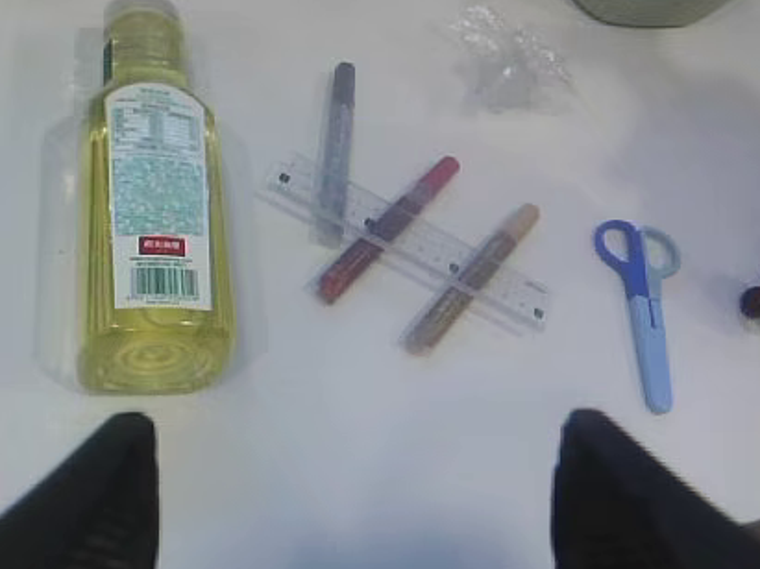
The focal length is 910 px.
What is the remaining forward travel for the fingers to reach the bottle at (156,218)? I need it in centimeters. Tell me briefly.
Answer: Still 24.9 centimetres.
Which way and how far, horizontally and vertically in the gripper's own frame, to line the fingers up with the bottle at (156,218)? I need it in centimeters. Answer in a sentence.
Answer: Shift 8.0 centimetres to the left and 5.5 centimetres down.
